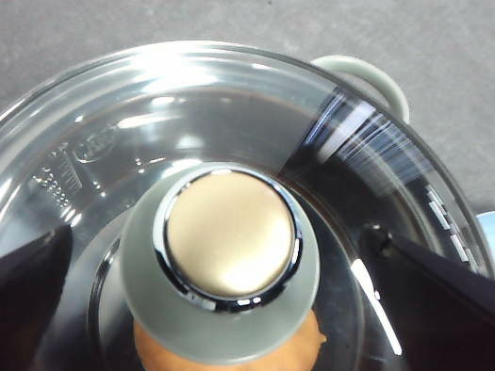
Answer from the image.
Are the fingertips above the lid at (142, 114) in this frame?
no
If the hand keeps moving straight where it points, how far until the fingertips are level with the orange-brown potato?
4.4 cm
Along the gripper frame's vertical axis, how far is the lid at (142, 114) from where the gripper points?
0.9 cm up
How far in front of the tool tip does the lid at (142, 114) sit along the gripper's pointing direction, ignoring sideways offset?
10.9 cm
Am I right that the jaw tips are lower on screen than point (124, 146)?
yes
